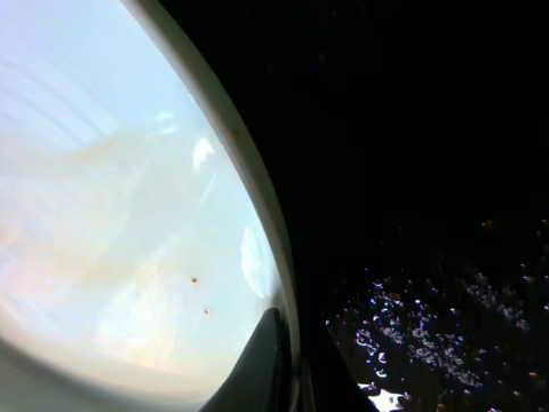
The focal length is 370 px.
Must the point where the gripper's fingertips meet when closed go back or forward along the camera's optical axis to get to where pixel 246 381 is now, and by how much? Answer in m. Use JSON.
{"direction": "back", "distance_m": 0.031}

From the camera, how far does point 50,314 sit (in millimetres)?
139

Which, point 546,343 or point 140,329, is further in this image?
point 140,329

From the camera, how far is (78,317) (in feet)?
0.442

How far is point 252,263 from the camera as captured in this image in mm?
94

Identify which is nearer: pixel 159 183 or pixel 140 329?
pixel 159 183

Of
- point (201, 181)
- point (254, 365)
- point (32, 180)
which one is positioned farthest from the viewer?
point (32, 180)

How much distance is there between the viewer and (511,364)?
0.086 meters

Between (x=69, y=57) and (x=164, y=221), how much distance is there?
0.146 feet

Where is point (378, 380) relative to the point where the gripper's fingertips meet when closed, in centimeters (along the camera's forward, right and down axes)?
(0.8, 2.6, 1.5)

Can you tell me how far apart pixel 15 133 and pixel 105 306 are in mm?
60

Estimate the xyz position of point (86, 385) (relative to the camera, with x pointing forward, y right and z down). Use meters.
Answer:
(0.152, -0.076, 0.073)

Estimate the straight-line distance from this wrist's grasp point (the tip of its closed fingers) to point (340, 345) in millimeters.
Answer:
16

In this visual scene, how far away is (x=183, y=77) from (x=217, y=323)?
0.070 metres

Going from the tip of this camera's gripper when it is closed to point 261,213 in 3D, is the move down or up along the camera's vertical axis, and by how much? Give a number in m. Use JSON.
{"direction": "up", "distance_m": 0.033}

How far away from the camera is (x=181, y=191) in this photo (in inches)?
3.72

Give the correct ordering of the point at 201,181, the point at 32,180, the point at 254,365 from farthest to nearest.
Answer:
the point at 32,180
the point at 201,181
the point at 254,365

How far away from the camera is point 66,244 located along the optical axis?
0.391ft

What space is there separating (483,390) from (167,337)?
9.3 cm

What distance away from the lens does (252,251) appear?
0.093 m

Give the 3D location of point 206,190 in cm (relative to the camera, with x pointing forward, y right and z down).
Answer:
(9.1, -1.6, -0.4)

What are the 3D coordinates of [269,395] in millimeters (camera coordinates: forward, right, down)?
(62, -1, 32)

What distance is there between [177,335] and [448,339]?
8.1 centimetres

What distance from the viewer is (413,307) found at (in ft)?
0.283

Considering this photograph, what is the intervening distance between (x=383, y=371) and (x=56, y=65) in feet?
0.372

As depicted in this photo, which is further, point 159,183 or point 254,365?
point 159,183

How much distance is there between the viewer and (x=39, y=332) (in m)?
0.147
